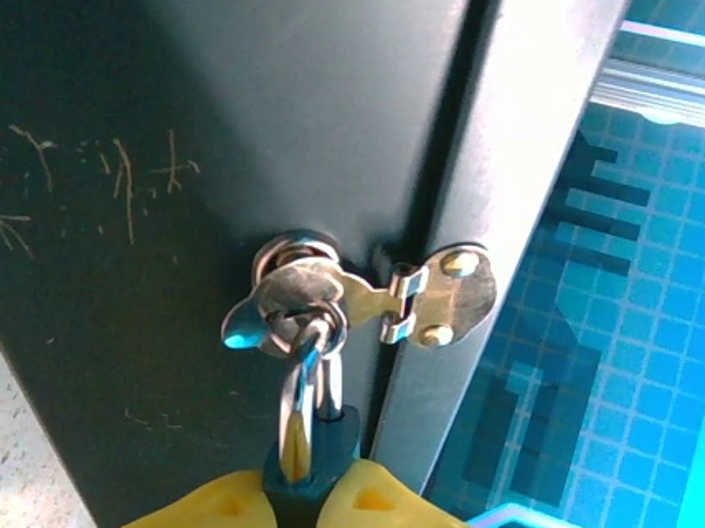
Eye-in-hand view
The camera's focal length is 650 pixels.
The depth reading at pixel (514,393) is 72.7 cm.
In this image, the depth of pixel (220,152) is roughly 7.4 cm.
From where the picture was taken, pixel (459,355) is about 10.1 cm away.
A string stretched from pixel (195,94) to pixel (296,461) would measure 4.6 cm.
